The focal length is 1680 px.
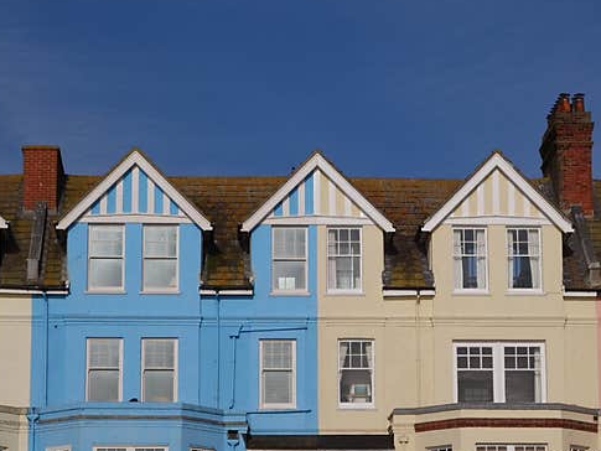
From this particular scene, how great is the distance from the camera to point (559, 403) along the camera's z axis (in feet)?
137

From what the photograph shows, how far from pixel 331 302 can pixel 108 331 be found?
18.9ft

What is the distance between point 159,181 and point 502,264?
9176 mm

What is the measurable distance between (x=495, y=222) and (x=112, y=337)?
1034 cm

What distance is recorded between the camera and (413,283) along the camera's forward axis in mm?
43294

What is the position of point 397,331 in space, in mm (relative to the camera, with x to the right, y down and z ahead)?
(2496, 2737, 43215)

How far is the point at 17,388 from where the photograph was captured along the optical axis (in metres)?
42.5

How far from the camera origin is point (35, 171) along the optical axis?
46086 mm

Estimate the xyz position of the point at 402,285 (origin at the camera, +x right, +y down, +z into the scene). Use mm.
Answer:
(2624, 1552, 43243)

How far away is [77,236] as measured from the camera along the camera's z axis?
43686mm

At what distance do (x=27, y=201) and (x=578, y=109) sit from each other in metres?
15.4

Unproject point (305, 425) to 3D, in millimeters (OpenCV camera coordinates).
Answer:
(123, 5083, 42502)

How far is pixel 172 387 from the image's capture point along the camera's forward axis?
42.8 m

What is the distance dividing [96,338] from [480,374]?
9.89 metres

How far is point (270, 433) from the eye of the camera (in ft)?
139

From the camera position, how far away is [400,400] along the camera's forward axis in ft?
140

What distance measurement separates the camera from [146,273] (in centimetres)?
4358

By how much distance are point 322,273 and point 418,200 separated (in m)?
4.81
